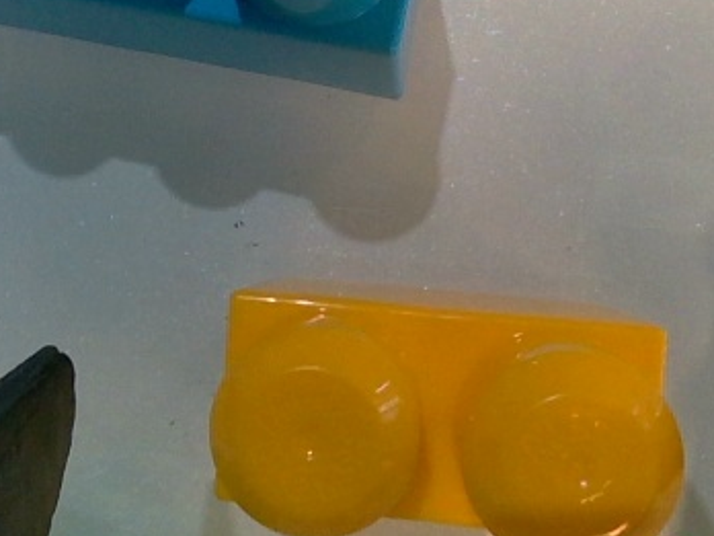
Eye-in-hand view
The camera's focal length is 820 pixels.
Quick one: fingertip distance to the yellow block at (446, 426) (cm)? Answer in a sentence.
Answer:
The gap between the jaw tips and the yellow block at (446, 426) is about 1.6 centimetres.
